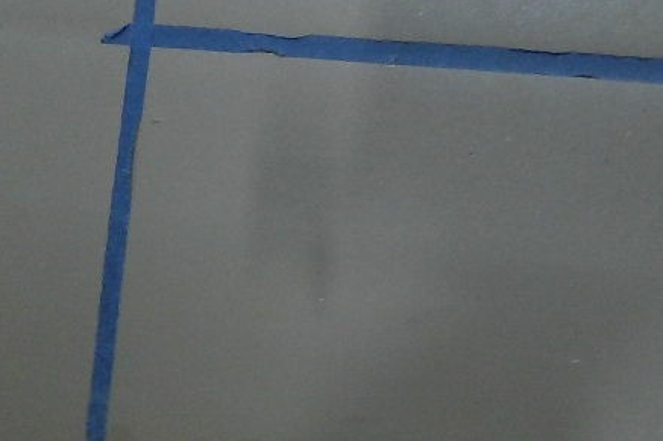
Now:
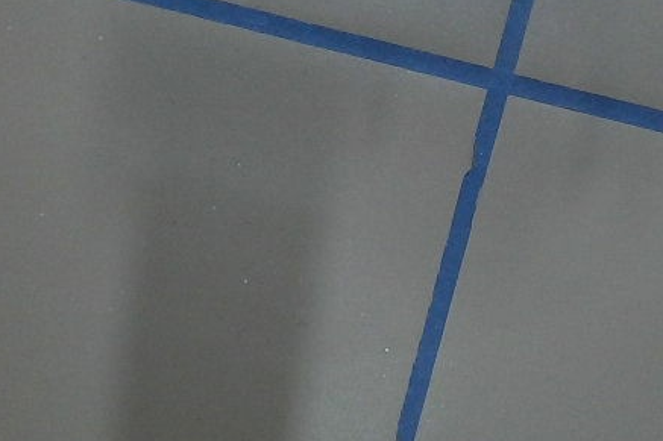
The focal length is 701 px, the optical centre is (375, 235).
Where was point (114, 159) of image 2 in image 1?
[656, 282]
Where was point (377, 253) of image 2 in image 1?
out of view
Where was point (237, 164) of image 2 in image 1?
out of view
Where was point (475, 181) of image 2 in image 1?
out of view
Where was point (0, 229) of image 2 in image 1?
[516, 385]
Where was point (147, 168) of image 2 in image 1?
out of view
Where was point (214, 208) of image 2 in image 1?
out of view
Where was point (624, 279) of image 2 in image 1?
out of view
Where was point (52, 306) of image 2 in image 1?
out of view
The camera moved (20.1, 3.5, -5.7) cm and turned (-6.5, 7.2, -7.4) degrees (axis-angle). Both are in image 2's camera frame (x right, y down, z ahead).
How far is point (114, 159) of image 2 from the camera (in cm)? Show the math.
Same point in image 1: (656, 282)
Lens distortion: small
Without the rotation = (656, 282) rotated by (6.5, -7.2, 7.4) degrees = (555, 231)
Shift in x = 555 − 114 = 441 px
Pixels from centre = 555 − 375 = 180 px
Depth = (focal length × move right − pixels from centre × move ahead) ÷ shift = (701 × 20.1 − 180 × (-5.7)) ÷ 441 = (14090.1 − (-1026)) ÷ 441 = 15116.1 ÷ 441 = 34.3 cm
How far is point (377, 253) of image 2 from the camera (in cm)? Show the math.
Same point in image 1: out of view, so can't triangulate
Estimated depth ≈ 34.2 cm
